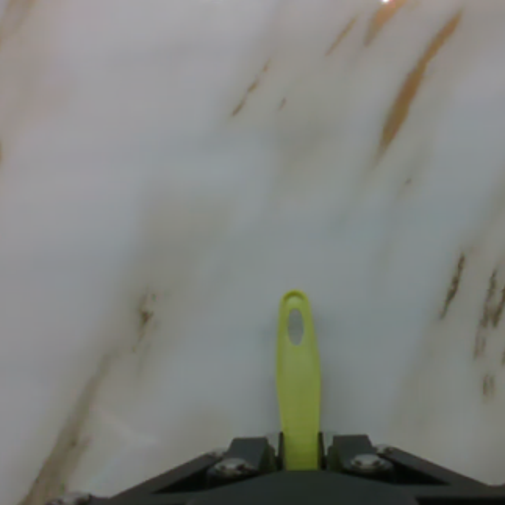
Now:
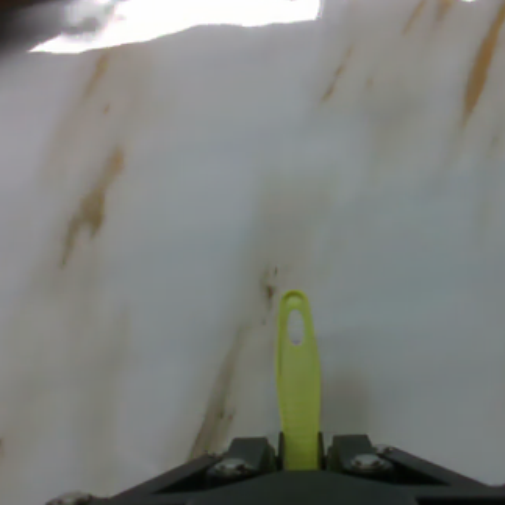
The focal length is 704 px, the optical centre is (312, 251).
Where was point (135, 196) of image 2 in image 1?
[11, 196]
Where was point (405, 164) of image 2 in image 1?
[308, 197]
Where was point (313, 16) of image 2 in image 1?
[234, 22]
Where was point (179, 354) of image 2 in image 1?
[38, 372]
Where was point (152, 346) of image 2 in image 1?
[10, 361]
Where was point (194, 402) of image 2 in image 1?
[48, 426]
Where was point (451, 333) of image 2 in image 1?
[330, 382]
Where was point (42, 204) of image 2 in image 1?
out of view
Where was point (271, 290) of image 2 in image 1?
[146, 316]
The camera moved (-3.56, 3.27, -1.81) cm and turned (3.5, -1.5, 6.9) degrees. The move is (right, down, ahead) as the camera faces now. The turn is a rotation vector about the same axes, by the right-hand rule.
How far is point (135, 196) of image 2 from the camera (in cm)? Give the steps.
Same point in image 1: (11, 196)
Lens distortion: small
Without the rotation = (11, 196) rotated by (-3.5, 1.5, -6.9) degrees = (31, 274)
Disparity in x = 31 - 135 = -104 px
Pixels from centre = 31 - 312 = -281 px
Depth = (focal length * move right - pixels from centre * move ahead) / disparity = (704 * (-3.56) - (-281) * (-1.81)) / (-104) = (-2506.24 - 508.61) / (-104) = -3014.85 / (-104) = 29.0 cm
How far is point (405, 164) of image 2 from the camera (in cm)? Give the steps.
Same point in image 1: (308, 197)
Lens distortion: small
Without the rotation = (308, 197) rotated by (-3.5, 1.5, -6.9) degrees = (323, 240)
Disparity in x = 323 - 405 = -82 px
Pixels from centre = 323 - 312 = 11 px
Depth = (focal length * move right - pixels from centre * move ahead) / disparity = (704 * (-3.56) - 11 * (-1.81)) / (-82) = (-2506.24 - (-19.91)) / (-82) = -2486.33 / (-82) = 30.3 cm
